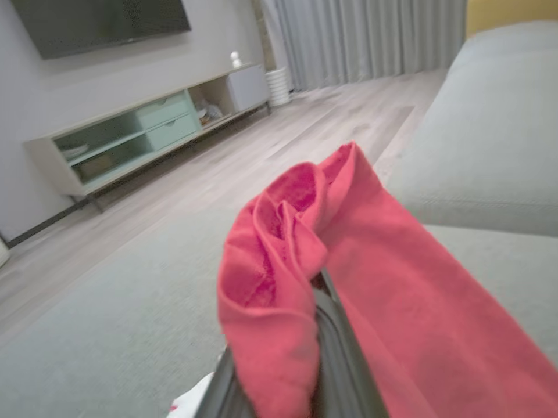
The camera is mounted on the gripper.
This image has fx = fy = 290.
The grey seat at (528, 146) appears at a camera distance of 436 mm.
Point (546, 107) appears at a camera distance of 538 mm.
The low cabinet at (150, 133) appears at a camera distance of 2030 mm.
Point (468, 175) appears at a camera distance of 436 mm.
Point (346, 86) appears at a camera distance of 3401 mm.
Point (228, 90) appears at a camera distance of 2604 mm.
